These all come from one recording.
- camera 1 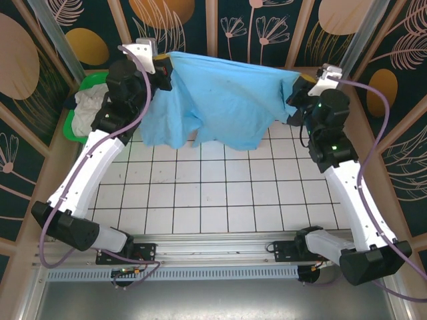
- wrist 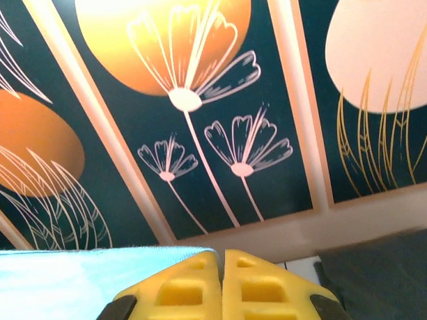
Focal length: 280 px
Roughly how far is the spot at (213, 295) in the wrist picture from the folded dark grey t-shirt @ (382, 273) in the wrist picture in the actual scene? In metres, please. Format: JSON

{"estimate_m": 0.541}

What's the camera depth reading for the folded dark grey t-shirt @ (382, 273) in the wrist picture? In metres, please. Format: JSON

{"estimate_m": 0.479}

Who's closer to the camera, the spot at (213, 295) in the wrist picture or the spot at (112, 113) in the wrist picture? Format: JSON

{"estimate": "spot at (213, 295) in the wrist picture"}

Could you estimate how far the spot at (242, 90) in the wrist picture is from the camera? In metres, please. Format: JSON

{"estimate_m": 0.466}

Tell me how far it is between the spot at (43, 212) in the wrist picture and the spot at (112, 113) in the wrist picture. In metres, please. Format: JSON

{"estimate_m": 0.305}

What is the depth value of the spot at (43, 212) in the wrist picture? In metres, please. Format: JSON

{"estimate_m": 0.608}

